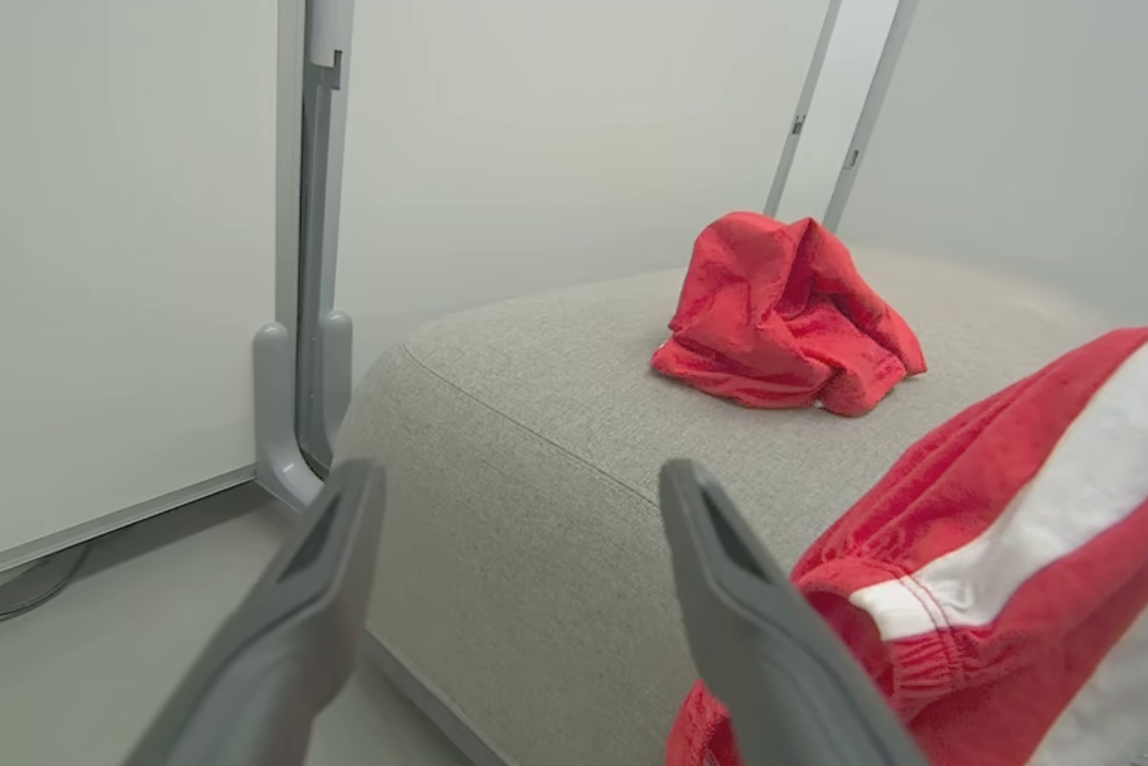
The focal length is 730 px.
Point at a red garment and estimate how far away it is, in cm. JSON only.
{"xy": [790, 341], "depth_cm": 42.7}
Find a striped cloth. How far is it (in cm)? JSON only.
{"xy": [1016, 580], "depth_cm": 18.1}
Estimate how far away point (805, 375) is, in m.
0.436
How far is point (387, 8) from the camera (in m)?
0.686
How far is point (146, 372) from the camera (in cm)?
66.3
